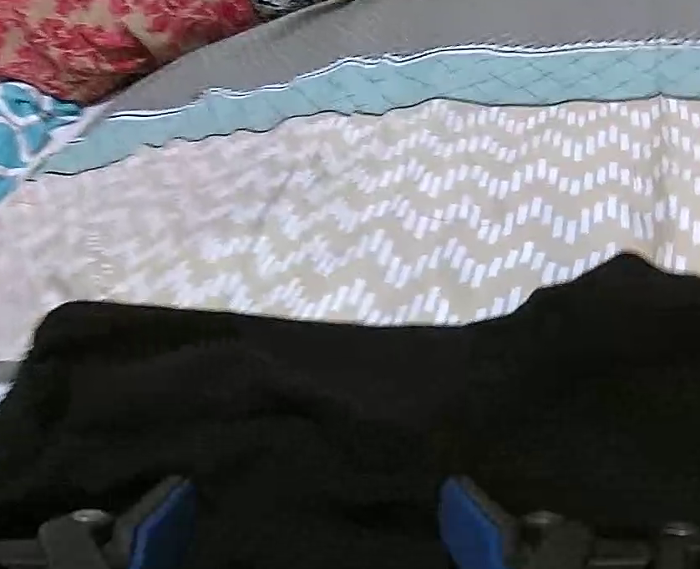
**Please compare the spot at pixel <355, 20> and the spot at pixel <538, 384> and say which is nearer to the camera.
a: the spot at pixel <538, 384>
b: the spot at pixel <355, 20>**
a

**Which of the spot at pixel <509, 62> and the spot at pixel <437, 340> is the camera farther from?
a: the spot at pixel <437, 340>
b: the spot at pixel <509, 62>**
b

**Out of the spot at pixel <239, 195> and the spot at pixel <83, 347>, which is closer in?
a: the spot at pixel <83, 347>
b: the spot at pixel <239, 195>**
a

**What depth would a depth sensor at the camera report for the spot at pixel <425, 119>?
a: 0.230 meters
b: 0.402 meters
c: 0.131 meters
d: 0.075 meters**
b

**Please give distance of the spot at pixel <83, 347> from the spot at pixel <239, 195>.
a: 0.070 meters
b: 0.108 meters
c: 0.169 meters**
c

